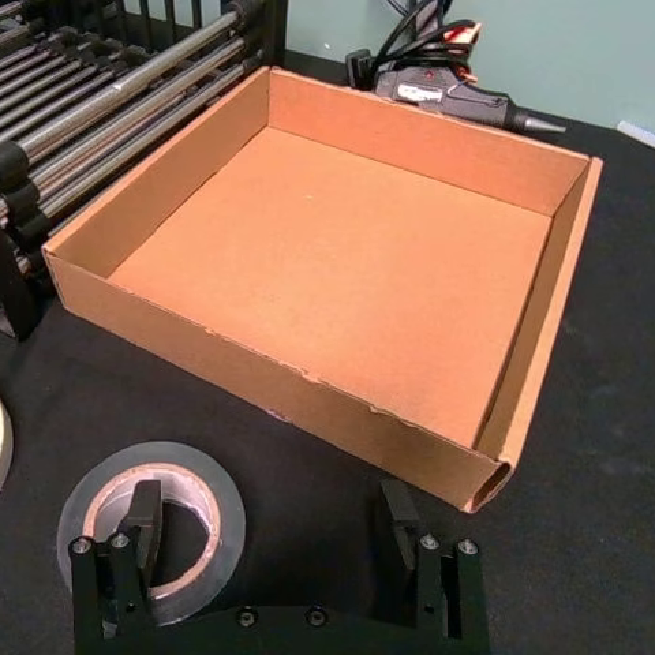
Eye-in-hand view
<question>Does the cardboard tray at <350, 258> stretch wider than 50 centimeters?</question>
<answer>no</answer>
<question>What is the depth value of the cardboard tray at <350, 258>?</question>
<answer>approximately 0.282 meters</answer>
